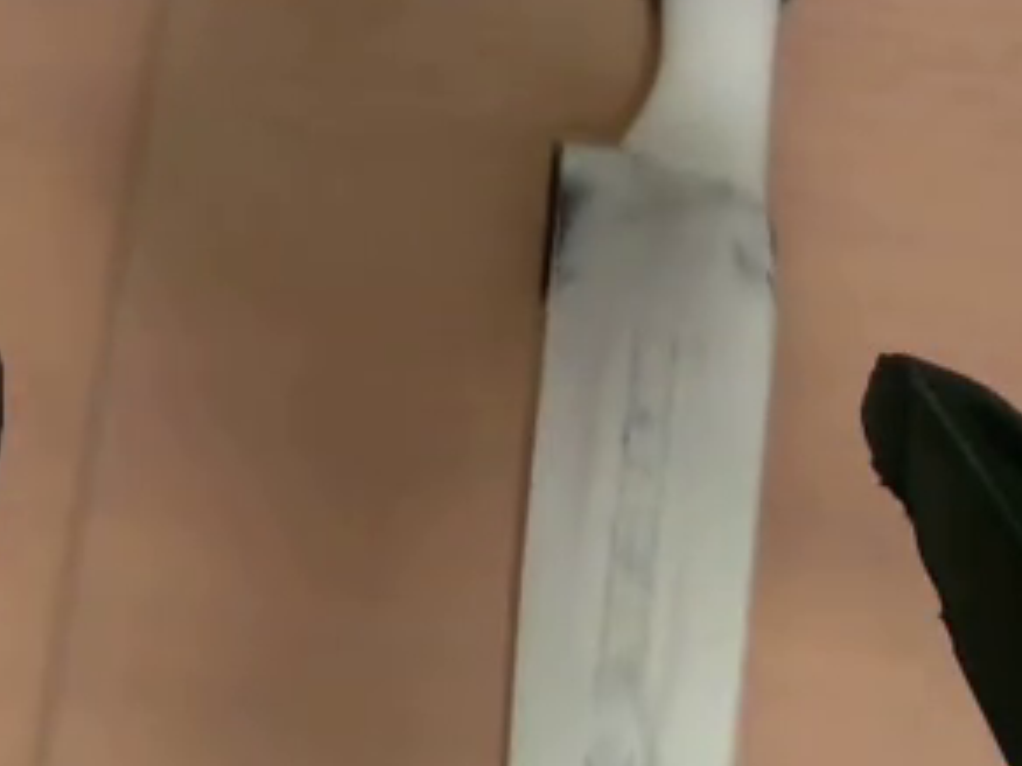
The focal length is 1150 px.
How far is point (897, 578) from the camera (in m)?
0.228
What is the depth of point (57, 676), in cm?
23.0
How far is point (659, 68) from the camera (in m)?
0.253
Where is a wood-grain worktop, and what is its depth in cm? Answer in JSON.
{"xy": [299, 134], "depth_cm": 25.3}
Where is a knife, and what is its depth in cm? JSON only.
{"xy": [645, 589], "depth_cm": 21.6}
